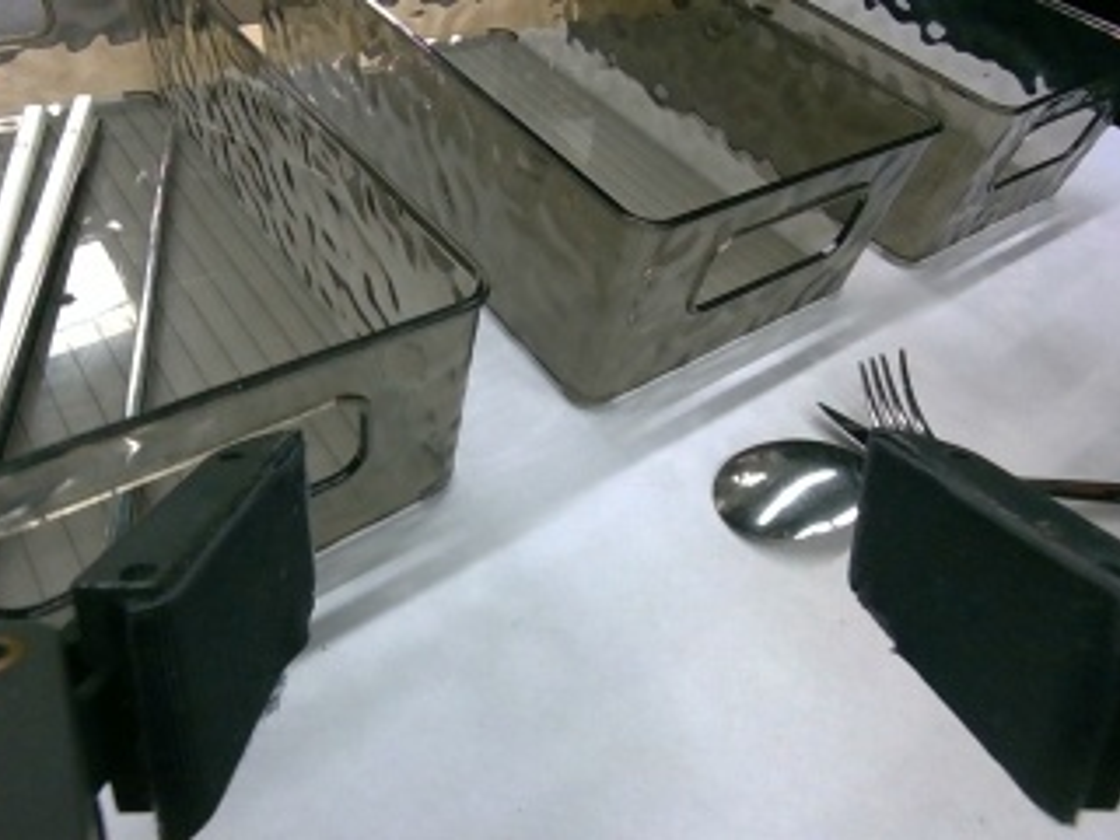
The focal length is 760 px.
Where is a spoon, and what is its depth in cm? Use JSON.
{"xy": [785, 491], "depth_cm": 24.2}
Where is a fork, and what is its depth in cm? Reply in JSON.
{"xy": [894, 404], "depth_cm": 28.3}
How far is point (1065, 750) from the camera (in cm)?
6.9
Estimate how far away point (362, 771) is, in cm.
17.5
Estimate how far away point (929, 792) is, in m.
0.191
